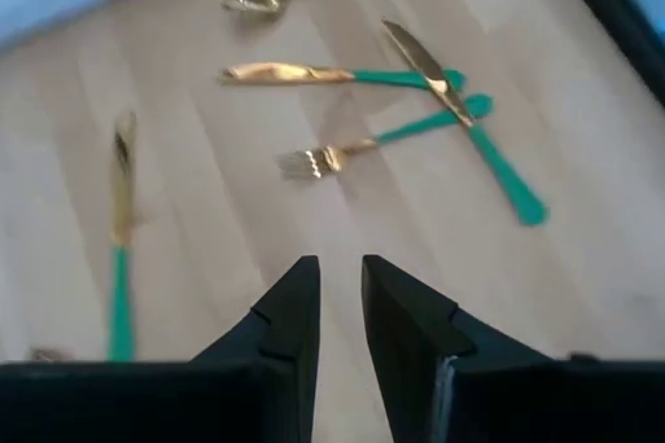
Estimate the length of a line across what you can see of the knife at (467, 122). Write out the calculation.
Real size ≈ 22.8 cm
Endpoints: (397, 23), (540, 224)
Size in the image = √((540 − 397)² + (224 − 23)²) = 247 px
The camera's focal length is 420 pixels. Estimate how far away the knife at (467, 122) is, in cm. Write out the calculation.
Depth = focal length × real size ÷ size in the image = 420 × 22.8 ÷ 247 = 38.8 cm
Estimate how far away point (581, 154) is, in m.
0.364
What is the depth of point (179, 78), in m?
0.417
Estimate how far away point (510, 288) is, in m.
0.343
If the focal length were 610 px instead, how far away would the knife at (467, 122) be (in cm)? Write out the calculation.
Depth = focal length × real size ÷ size in the image = 610 × 22.8 ÷ 247 = 56.3 cm
